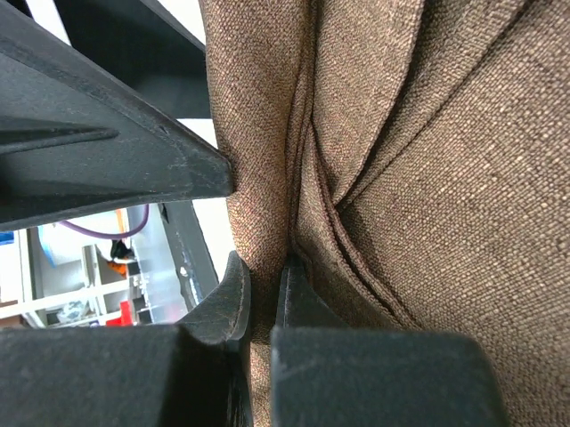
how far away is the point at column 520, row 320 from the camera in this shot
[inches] Estimated at 3.0 inches.
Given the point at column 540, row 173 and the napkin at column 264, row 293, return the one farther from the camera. Probably the napkin at column 264, row 293.
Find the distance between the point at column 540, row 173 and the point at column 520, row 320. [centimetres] I get 3.2 centimetres.
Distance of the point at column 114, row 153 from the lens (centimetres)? That's 10.0 centimetres.
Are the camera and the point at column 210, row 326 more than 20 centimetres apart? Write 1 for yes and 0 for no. 0
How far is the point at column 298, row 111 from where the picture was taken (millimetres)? Around 119 millimetres.
